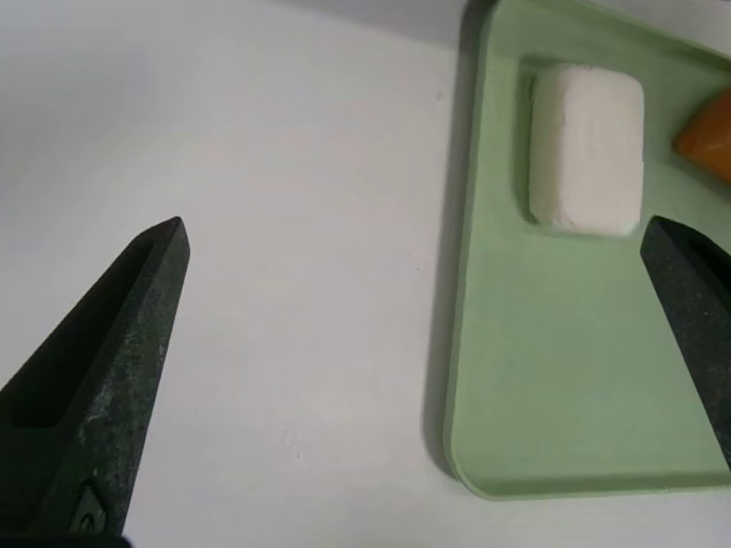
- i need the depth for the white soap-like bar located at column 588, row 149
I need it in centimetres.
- ~30.6 centimetres
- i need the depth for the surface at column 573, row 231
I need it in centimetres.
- ~31.6 centimetres
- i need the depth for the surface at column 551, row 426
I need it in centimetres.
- ~33.1 centimetres
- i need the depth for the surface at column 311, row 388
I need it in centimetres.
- ~28.1 centimetres
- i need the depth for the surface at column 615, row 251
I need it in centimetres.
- ~34.7 centimetres
